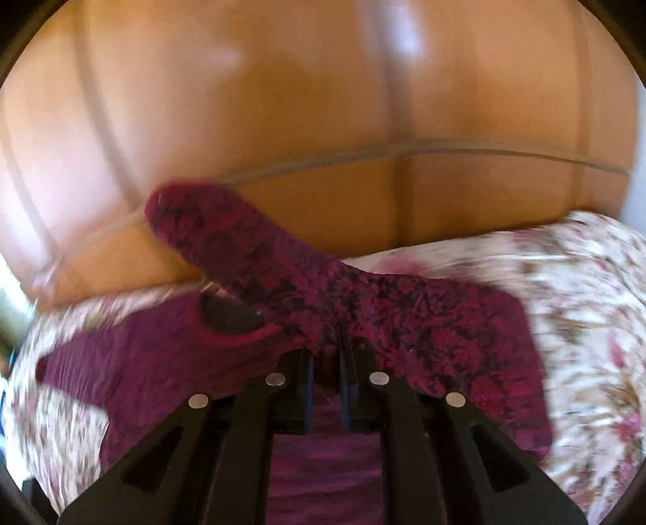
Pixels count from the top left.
The distance between the camera and the spot at column 254, row 332 comes out to 232 mm.
Comparing the spot at column 516, row 253 and the spot at column 349, row 352, the more distant object is the spot at column 516, row 253.
In this image, the depth of the neckline seen at column 238, row 323 is roughly 247 mm.
Measured point to point, the spot at column 463, row 83 and the neckline seen at column 238, row 323 are 393 mm apart.
As the crow flies, the spot at column 516, row 253 to the spot at column 354, row 135 is 273 mm.
